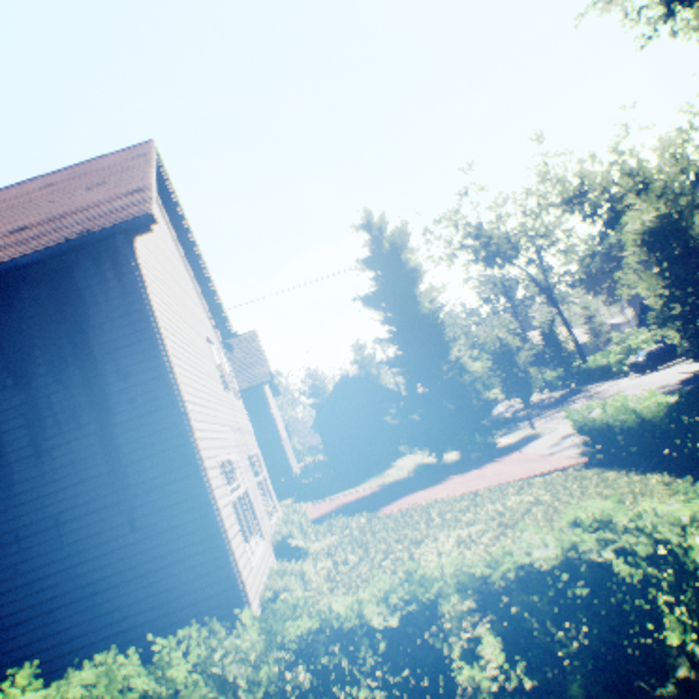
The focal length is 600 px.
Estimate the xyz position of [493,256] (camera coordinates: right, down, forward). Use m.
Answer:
(14.68, -9.60, 61.92)

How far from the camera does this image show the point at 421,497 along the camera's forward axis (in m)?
22.3

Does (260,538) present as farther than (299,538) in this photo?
No

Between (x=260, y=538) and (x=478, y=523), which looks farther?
(x=478, y=523)

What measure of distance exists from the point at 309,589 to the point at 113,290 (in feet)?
20.5

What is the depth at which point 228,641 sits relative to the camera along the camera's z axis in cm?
560

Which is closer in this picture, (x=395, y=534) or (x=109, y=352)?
(x=109, y=352)

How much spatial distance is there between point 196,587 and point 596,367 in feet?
160

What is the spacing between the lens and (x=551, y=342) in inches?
2042

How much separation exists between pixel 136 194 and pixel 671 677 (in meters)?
10.6

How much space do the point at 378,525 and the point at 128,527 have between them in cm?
736

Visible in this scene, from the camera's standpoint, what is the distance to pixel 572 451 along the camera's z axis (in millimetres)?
24263

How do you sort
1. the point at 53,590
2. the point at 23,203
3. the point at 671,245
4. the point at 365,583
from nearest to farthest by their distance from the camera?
1. the point at 53,590
2. the point at 365,583
3. the point at 23,203
4. the point at 671,245

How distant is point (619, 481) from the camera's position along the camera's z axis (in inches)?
622

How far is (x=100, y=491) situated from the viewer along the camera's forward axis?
941cm

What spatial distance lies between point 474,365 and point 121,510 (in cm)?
2411

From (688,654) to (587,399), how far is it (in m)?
38.9

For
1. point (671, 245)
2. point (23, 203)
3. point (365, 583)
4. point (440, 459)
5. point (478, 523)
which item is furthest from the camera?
point (440, 459)

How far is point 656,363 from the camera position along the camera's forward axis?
144 feet

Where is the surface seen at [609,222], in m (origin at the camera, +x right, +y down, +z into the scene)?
(16.93, -8.31, 39.58)

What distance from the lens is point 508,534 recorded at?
42.0 ft

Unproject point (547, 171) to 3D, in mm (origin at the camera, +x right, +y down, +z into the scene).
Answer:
(12396, -11173, 37835)

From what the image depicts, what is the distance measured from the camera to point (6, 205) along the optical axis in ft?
43.7
